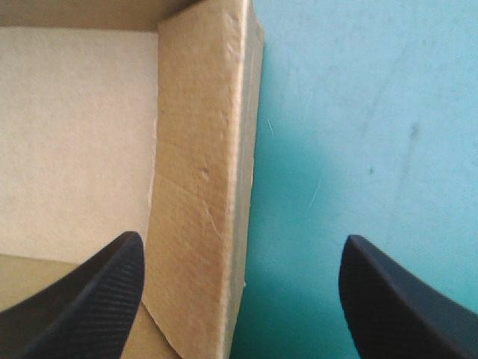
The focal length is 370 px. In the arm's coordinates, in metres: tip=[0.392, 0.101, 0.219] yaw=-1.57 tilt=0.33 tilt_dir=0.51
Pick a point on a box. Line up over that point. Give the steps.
Box: at (95, 170)
Spot straight below the gripper: (271, 194)
Offset right in the image ≈ -0.130 m
Offset up in the image ≈ 0.012 m
Image right, in the arm's axes = (cos(yaw), sin(yaw)) = (cos(-1.57), sin(-1.57)) = (0.001, -1.000)
Image up, in the arm's axes = (-sin(yaw), cos(yaw)) = (1.000, 0.001)
Move = offset right · image right + offset up · image up = -0.130 · (0.001, -1.000) + 0.012 · (1.000, 0.001) = (0.012, 0.130) m
New position = tip + move = (0.392, 0.101) + (0.012, 0.130) = (0.404, 0.231) m
Length of the move = √(0.012² + 0.130²) = 0.131 m
Already lined up (within 0.02 m)? 0.131 ≥ 0.02, so no
